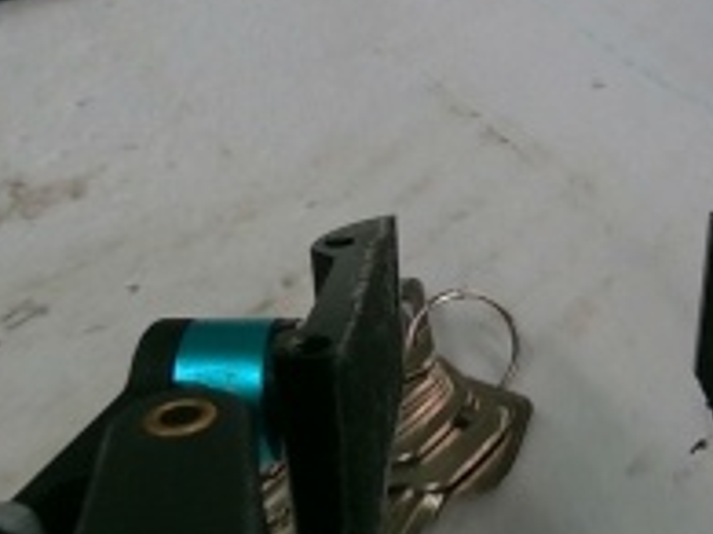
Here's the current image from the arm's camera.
Please compare the spot at (232, 268) and the spot at (689, 9) and say which is nearer to the camera. -> the spot at (232, 268)
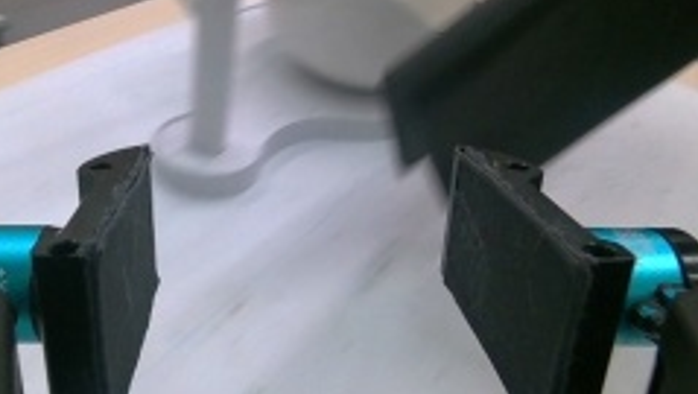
Please compare the pouch at (623, 1) and the post at (220, 1) and say which is nearer to the camera. -> the pouch
